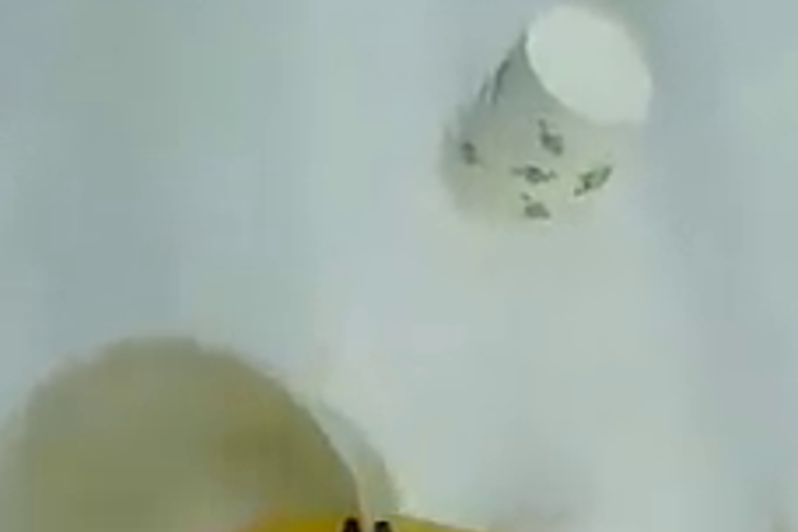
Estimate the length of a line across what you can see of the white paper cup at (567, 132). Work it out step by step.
Real size ≈ 5.7 cm
Endpoints: (494, 76), (616, 170)
Size in the image = sqrt((616 - 494)^2 + (170 - 76)^2) = 154 px
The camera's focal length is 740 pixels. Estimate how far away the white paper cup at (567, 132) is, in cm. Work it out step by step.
Depth = focal length * real size / size in the image = 740 * 5.7 / 154 = 27.4 cm
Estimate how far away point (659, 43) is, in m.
0.38
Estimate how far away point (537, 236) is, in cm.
30.8
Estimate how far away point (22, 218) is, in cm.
27.2
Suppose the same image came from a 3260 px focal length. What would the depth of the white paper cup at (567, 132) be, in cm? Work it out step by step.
Depth = focal length * real size / size in the image = 3260 * 5.7 / 154 = 120.7 cm
